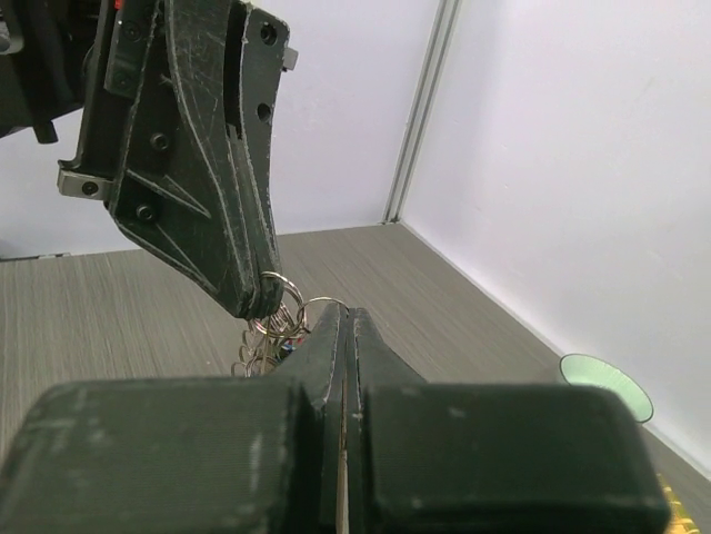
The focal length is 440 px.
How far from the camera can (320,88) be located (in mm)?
757

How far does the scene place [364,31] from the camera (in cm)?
74.2

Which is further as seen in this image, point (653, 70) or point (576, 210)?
point (576, 210)

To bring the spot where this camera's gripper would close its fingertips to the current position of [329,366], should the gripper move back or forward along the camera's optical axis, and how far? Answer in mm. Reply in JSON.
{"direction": "back", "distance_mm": 59}

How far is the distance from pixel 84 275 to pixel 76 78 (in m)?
0.441

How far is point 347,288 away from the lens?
2.286ft

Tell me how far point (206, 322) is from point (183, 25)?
0.464 metres

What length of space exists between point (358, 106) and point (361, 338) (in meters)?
0.772

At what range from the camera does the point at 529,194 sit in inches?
28.02

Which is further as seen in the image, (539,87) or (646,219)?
(539,87)

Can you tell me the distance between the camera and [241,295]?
0.471 feet

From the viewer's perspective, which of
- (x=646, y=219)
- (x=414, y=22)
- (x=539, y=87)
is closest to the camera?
(x=646, y=219)

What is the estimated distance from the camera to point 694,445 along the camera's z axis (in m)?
0.549

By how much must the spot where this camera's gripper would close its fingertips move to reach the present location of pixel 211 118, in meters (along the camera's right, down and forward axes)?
(-0.050, -0.072, 0.008)

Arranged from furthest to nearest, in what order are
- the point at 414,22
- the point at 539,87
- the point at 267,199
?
the point at 414,22
the point at 539,87
the point at 267,199

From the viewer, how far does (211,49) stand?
0.526 feet

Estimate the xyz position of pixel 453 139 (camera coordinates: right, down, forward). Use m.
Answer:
(0.185, -0.243, 0.833)

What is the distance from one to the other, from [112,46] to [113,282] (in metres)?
0.513

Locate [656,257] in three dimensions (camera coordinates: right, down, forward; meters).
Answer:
(0.393, -0.012, 0.566)

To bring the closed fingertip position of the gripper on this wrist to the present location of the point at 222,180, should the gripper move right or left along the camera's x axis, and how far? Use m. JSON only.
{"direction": "left", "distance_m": 0.044}

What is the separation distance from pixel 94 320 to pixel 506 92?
701 millimetres

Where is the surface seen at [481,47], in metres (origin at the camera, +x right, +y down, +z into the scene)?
(0.217, -0.381, 0.752)

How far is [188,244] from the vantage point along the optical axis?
0.167 metres

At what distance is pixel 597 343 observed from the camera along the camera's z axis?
0.647m

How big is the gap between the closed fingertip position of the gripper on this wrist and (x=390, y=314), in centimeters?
52.1

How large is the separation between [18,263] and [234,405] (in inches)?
28.34

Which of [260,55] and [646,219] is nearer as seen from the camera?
[260,55]
